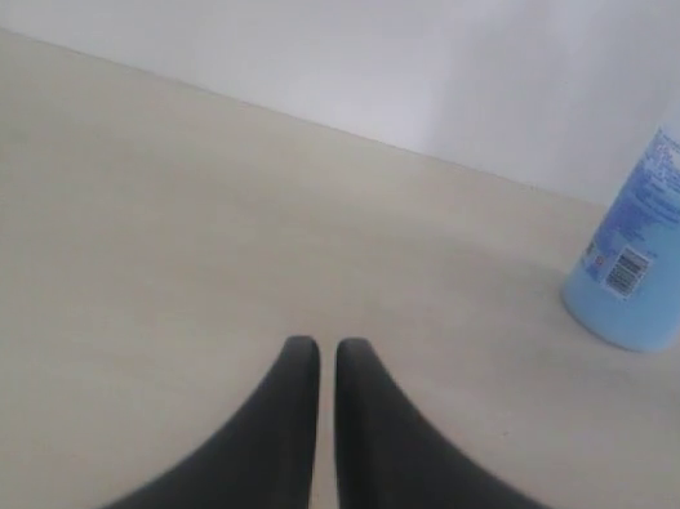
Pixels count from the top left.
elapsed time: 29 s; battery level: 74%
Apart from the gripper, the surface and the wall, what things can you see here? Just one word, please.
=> Bottle
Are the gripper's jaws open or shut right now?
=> The gripper looks almost closed, with just a narrow gap between its fingers.
Tell me the distance between the camera and point (112,77). Answer in a sentence.
=> The depth at point (112,77) is 652 mm.
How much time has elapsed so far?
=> 29 seconds
Depth estimate for the bottle @ (656,254), please. Answer in a sentence.
=> The camera's distance to the bottle @ (656,254) comes out to 449 mm.
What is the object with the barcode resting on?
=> A pale tan surface
